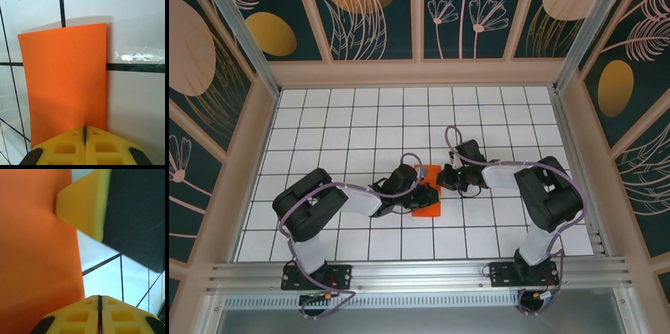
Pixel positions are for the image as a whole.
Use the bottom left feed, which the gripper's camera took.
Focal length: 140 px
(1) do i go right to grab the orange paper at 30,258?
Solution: No.
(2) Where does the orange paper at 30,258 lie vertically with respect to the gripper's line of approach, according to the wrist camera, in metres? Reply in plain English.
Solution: Move 0.034 m up.
